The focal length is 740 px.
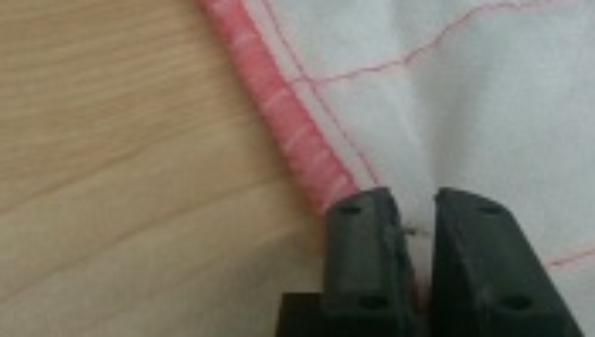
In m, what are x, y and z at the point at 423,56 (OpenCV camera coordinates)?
(0.021, -0.019, 0.126)

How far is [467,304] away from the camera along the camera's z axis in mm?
78

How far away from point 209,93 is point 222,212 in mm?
24

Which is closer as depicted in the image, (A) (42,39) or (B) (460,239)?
(B) (460,239)

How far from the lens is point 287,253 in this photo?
4.41 inches

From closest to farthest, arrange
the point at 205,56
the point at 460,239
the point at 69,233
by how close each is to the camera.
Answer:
the point at 460,239
the point at 69,233
the point at 205,56

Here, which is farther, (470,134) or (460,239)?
(470,134)

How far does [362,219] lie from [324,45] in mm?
42

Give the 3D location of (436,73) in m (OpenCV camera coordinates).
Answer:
(0.023, -0.016, 0.123)

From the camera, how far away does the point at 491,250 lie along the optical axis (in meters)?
0.084

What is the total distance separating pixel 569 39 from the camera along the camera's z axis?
0.130m

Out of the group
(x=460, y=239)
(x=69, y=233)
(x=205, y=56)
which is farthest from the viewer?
(x=205, y=56)

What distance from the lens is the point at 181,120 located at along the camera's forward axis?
125 mm

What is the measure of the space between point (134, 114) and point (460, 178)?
5.5 cm

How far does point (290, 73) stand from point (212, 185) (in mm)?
22

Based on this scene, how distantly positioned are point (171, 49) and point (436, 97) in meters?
0.047

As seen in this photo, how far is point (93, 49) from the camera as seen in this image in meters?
0.132

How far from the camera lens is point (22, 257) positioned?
110 mm

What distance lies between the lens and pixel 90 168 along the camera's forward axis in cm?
11.9

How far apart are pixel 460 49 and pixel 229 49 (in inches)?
1.59

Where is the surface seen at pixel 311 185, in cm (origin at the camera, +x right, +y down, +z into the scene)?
(0.2, 0.3, 11.2)

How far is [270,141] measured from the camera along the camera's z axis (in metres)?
0.122
